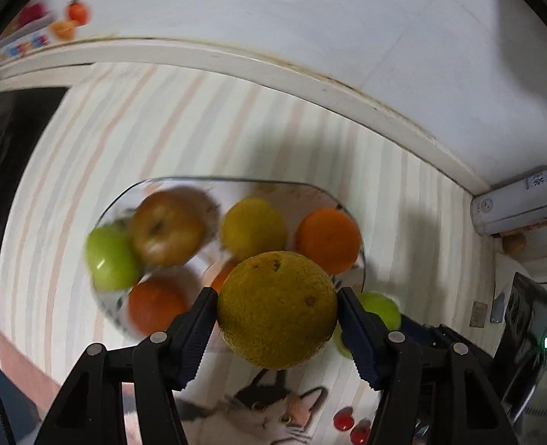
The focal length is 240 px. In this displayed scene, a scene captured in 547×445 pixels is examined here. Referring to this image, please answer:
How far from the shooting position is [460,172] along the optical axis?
29.9cm

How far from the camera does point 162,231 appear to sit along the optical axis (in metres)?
0.164

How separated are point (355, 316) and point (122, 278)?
0.172m

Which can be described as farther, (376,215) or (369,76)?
(376,215)

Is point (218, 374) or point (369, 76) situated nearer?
point (218, 374)

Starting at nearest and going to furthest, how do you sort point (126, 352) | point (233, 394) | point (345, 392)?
point (126, 352) → point (233, 394) → point (345, 392)

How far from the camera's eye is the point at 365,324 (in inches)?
3.19

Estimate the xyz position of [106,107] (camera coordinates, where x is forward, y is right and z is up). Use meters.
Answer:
(0.238, -0.235, 0.163)

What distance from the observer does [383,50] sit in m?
0.182

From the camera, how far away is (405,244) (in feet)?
0.933

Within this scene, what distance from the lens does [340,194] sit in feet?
0.912

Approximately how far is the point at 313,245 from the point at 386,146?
0.227 meters

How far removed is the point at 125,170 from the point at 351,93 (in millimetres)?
295

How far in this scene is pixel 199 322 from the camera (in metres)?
0.088

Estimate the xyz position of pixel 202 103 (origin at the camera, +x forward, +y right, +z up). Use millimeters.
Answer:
(268, -92, 155)

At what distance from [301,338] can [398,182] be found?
298mm

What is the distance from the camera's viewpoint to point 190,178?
0.232 m

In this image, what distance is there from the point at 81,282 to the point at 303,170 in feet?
0.954

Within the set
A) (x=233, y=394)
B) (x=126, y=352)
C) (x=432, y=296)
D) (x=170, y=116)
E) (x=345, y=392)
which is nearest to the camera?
(x=126, y=352)

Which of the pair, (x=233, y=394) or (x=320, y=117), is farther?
(x=320, y=117)

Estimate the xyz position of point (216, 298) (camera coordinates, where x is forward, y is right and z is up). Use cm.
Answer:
(10.9, -2.8, -3.8)

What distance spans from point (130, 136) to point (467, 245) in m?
0.562

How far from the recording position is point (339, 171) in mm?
286
